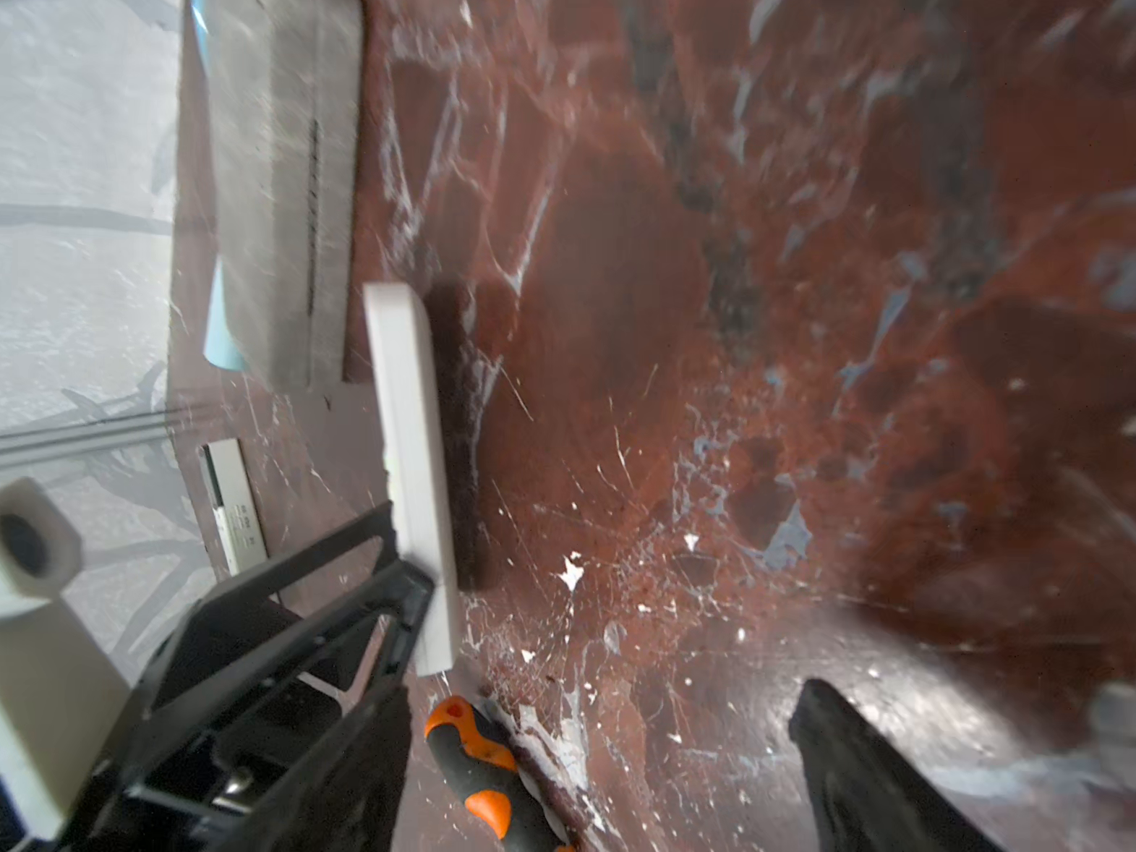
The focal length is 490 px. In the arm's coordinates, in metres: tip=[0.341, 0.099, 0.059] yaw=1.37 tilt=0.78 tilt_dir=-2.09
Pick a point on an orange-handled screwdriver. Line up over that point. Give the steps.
Orange-handled screwdriver: at (475, 773)
Spot straight below the gripper: (714, 593)
Gap right in the image ~ -0.089 m
Gap up in the image ~ -0.105 m
Image right, in the arm's axes = (cos(yaw), sin(yaw)) = (cos(1.37), sin(1.37)) = (0.199, 0.980)
Image up, in the arm's axes = (-sin(yaw), cos(yaw)) = (-0.980, 0.199)
Move = gap right * image right + gap up * image up = -0.089 * (0.199, 0.980) + (-0.105) * (-0.980, 0.199) = (0.085, -0.108) m
Target = tip + move = (0.341, 0.099) + (0.085, -0.108) = (0.426, -0.009) m
Distance to move = sqrt(0.085**2 + (-0.108)**2) = 0.137 m
Lined up before the move (within 0.02 m)? 0.137 >= 0.02, so no
